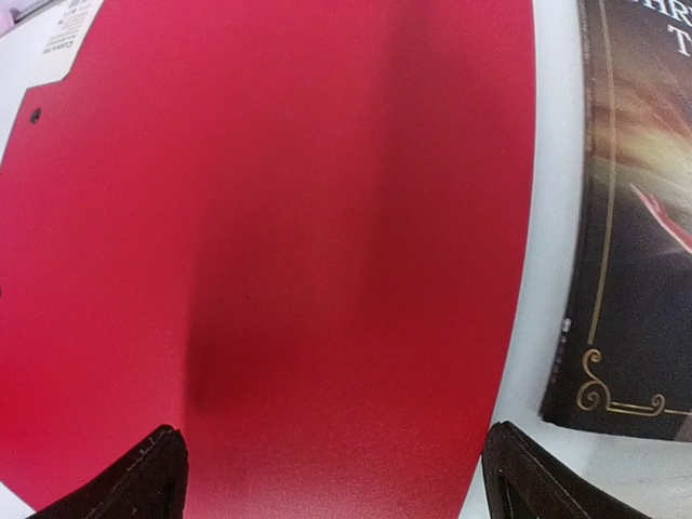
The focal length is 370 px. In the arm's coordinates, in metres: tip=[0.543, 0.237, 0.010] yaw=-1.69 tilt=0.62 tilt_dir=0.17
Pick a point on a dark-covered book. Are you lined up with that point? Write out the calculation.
Dark-covered book: pixel (633, 249)
Spot straight below the gripper: (350, 438)
Error right in the image ≈ 0.084 m
Error up in the image ≈ 0.051 m
Image right, in the arm's axes = (cos(yaw), sin(yaw)) = (cos(-1.69), sin(-1.69)) = (-0.119, -0.993)
Image up, in the arm's axes = (-sin(yaw), cos(yaw)) = (0.993, -0.119)
Move = error right · image right + error up · image up = 0.084 · (-0.119, -0.993) + 0.051 · (0.993, -0.119) = (0.041, -0.089) m
New position = tip + move = (0.543, 0.237) + (0.041, -0.089) = (0.584, 0.148) m
Distance to move = √(0.041² + (-0.089)²) = 0.098 m
Lined up (within 0.02 m)? 0.098 ≥ 0.02, so no
